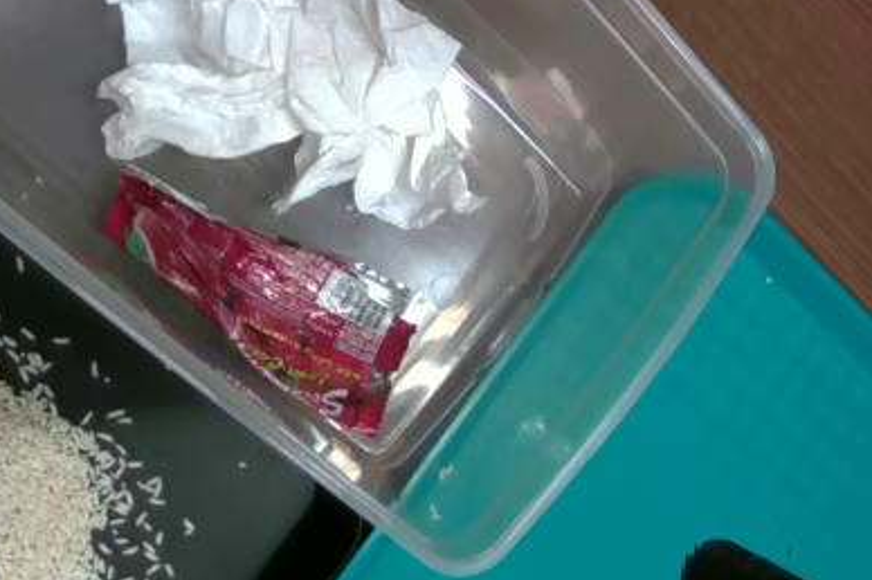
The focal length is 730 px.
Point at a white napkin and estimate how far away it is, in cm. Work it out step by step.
Location: (286, 57)
Endpoints: (99, 90), (455, 56)
Span in the image = √((455 − 99)² + (90 − 56)²) = 358 px
Physical span ≈ 13.2 cm
Distance = focal length × physical span ÷ span in the image = 730 × 13.2 ÷ 358 = 26.9 cm
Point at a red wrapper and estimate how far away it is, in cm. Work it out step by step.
Location: (306, 311)
Endpoints: (107, 218), (396, 370)
Span in the image = √((396 − 107)² + (370 − 218)²) = 327 px
Physical span ≈ 13.0 cm
Distance = focal length × physical span ÷ span in the image = 730 × 13.0 ÷ 327 = 29.0 cm
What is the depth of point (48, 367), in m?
0.297
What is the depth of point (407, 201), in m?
0.306
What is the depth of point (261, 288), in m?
0.297
